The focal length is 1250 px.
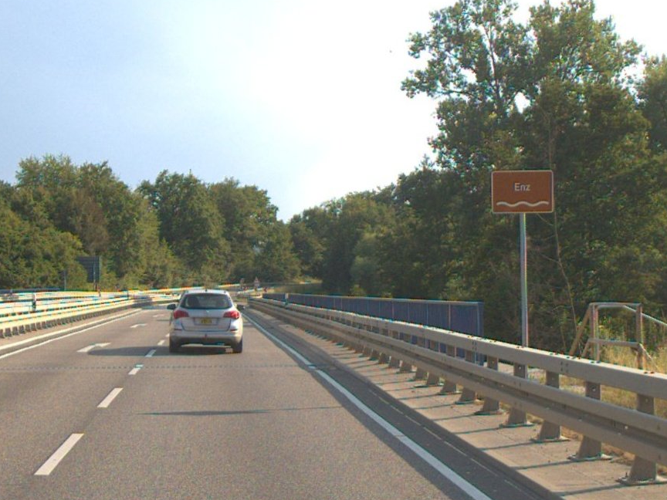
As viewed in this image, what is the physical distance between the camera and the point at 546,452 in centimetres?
1125

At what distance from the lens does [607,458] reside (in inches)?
423

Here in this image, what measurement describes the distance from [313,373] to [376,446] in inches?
407

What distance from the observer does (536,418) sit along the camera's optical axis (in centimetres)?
1379

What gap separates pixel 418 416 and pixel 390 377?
5117 mm

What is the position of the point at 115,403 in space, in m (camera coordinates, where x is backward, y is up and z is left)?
(-16.10, -1.92, 2.85)

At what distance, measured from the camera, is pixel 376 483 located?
9.83m

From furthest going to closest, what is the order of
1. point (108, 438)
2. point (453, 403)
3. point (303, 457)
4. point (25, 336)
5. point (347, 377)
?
point (25, 336) → point (347, 377) → point (453, 403) → point (108, 438) → point (303, 457)

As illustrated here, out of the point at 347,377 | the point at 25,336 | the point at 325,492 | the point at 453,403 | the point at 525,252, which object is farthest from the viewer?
the point at 525,252

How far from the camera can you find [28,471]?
10.2m

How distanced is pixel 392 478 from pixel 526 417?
398cm

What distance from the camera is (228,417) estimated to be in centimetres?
1488

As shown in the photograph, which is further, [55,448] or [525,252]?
[525,252]

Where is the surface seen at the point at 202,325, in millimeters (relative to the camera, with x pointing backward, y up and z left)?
(-28477, -1645, 3011)

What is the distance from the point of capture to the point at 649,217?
67.0 meters

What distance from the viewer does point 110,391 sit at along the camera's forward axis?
1796 cm

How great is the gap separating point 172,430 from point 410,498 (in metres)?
4.69

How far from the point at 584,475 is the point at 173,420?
19.2 feet

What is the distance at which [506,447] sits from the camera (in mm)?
11678

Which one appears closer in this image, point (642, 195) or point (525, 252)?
point (642, 195)

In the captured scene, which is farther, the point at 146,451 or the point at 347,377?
the point at 347,377

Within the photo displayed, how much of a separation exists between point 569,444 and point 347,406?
201 inches

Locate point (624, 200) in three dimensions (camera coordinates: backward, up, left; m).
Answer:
(-63.80, 2.34, -14.55)
